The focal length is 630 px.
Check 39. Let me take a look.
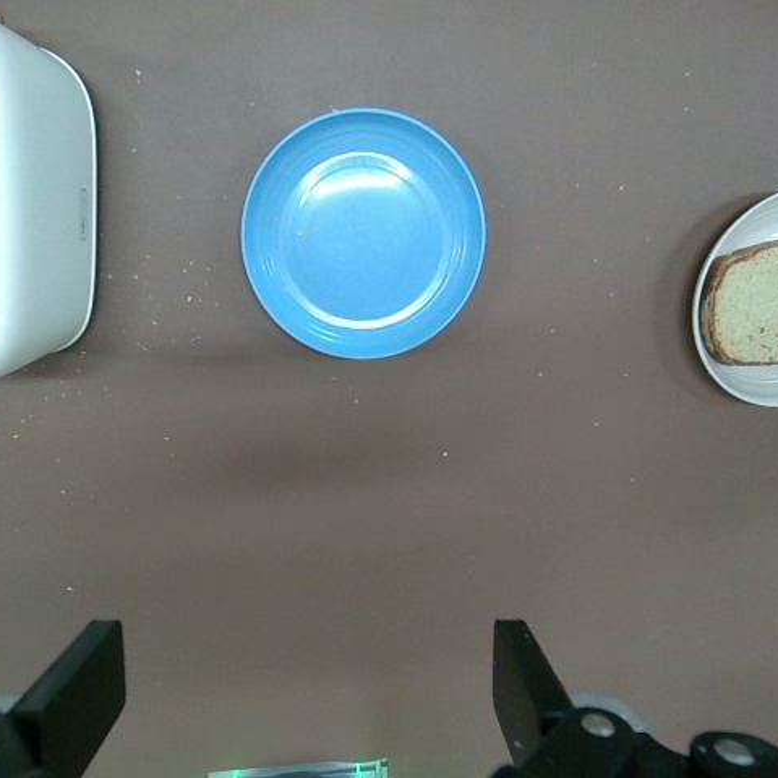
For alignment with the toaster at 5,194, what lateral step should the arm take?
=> left: 188 millimeters
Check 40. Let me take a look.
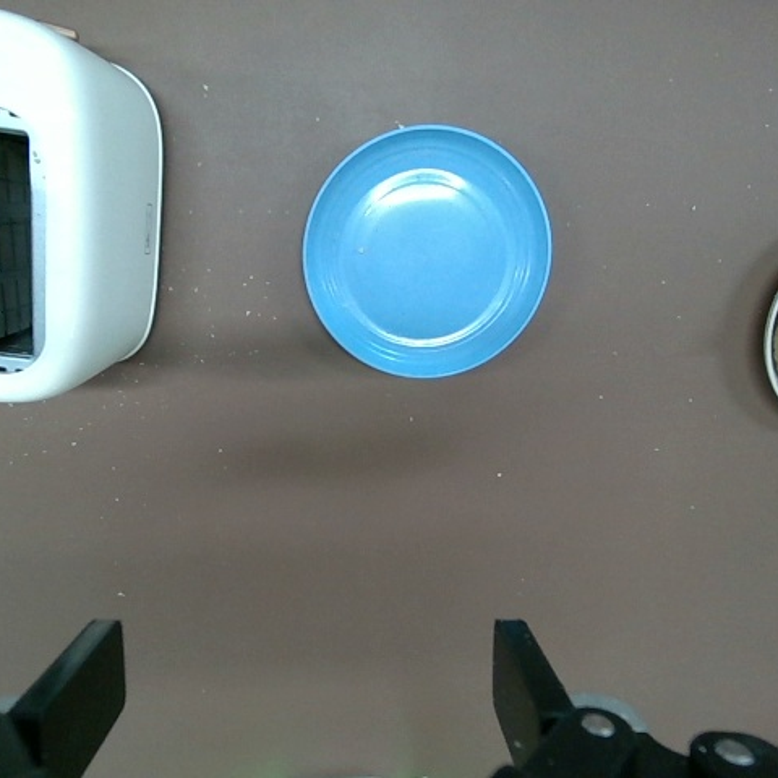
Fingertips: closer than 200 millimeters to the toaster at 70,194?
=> nope
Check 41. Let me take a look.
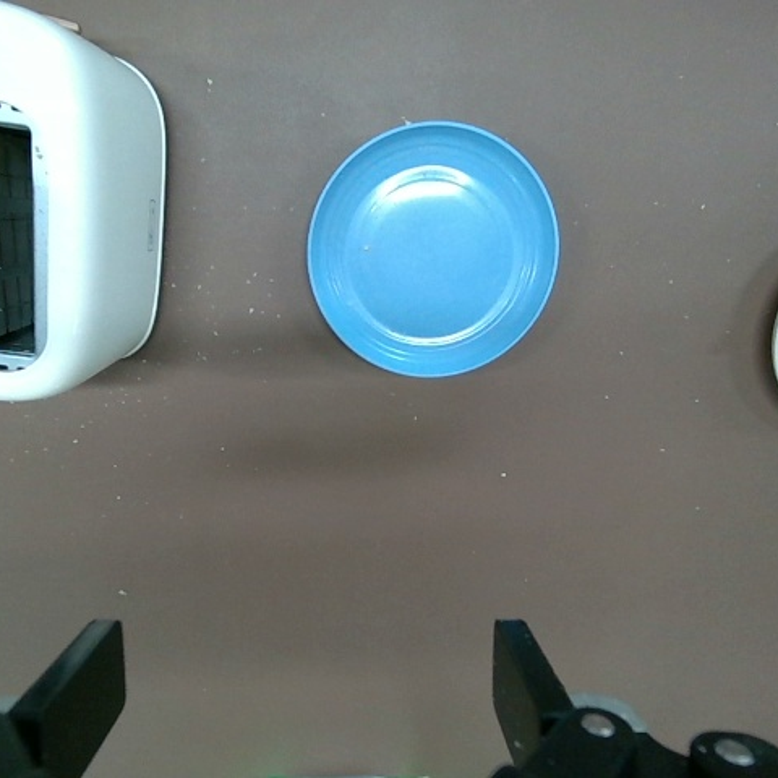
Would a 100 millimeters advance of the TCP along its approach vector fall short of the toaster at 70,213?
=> yep
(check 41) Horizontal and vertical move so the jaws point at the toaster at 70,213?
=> left: 148 millimeters, up: 148 millimeters
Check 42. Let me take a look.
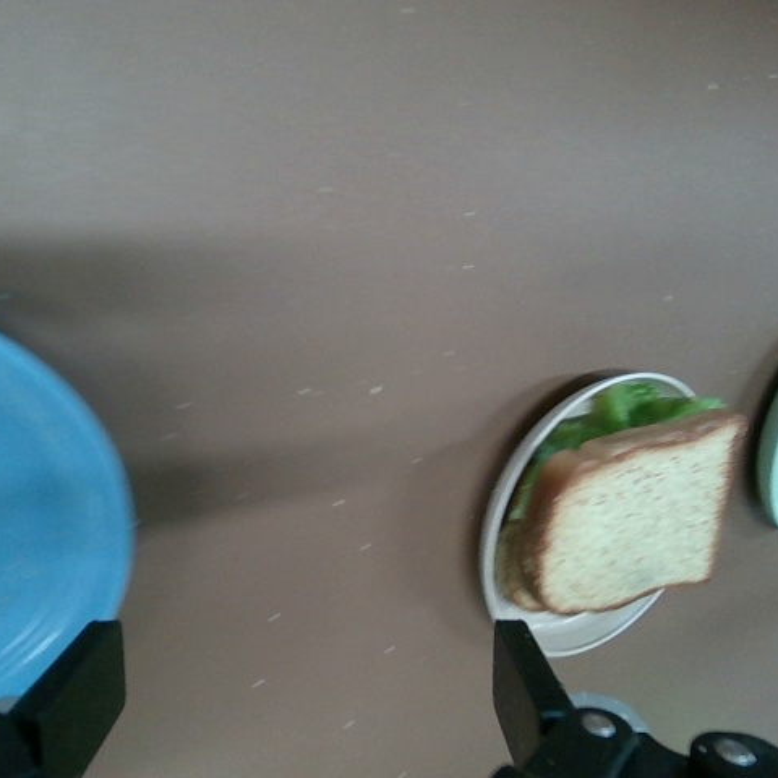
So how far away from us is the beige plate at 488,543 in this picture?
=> roughly 374 millimeters
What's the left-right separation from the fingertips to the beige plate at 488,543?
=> right: 92 millimeters
